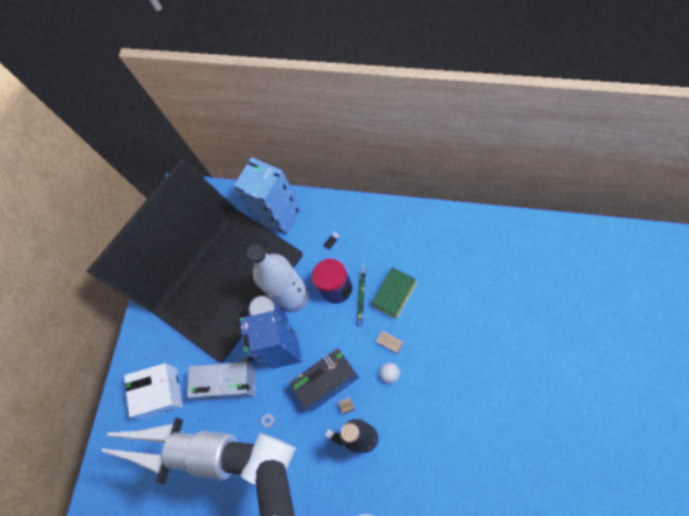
Question: Can you tell how far the point at x=226, y=368 is from the camera? Report lengths in feet.
Answer: 4.2 ft

Question: Please tell me the depth of the can at x=332, y=281 as seen from the camera. Report lengths in feet.
Answer: 4.1 ft

Question: Give me the depth of the box at x=221, y=381. Report lengths in feet.
Answer: 4.1 ft

Question: If I'm looking through this camera, how far away is the sponge at x=393, y=292? Report lengths in feet.
Answer: 4.3 ft

Question: How far away from the viewer does the point at x=273, y=353 sit? Report lengths in feet.
Answer: 3.9 ft

Question: Compute the depth of the point at x=354, y=100 in camera coordinates. Report lengths in feet.
Answer: 4.3 ft

Question: How far away from the viewer does the point at x=191, y=455 sit? Report lengths in feet.
Answer: 3.1 ft

